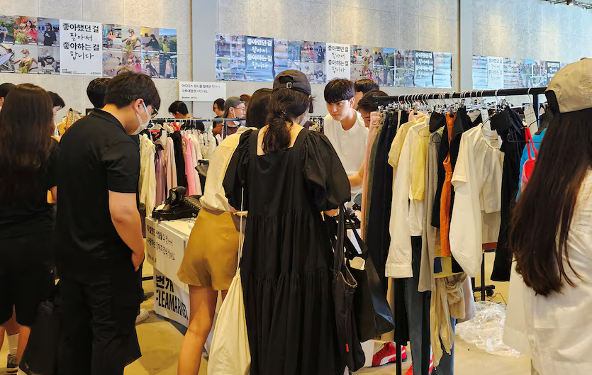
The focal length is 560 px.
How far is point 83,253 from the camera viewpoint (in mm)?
2414

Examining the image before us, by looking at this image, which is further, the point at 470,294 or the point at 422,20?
the point at 422,20

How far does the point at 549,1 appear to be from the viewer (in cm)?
1190

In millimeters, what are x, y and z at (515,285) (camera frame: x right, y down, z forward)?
(609, 272, 1543)

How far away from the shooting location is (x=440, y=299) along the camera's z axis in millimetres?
2372

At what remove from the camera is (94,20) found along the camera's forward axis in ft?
24.6

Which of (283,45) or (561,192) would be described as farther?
(283,45)

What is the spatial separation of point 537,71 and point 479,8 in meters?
2.08

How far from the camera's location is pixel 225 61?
8.47 metres

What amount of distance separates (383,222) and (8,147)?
1.84 meters

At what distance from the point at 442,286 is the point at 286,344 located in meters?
0.73

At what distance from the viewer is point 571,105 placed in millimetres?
1294

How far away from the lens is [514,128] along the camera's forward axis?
7.28 feet

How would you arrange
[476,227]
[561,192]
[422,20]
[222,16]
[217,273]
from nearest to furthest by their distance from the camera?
[561,192] < [476,227] < [217,273] < [222,16] < [422,20]

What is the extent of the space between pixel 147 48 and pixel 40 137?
5.42 meters

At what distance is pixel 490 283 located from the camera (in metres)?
5.35

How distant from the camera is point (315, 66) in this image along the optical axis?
9224 mm

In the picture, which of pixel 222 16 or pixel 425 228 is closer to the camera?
pixel 425 228

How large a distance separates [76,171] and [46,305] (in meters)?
0.83

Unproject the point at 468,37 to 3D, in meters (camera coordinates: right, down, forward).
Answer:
(3.40, -2.94, 10.86)

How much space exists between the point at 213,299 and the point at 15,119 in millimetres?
1301

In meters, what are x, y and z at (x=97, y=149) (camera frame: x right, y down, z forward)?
(-0.82, -0.16, 2.33)

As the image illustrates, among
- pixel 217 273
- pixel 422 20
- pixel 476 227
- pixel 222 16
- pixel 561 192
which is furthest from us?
pixel 422 20
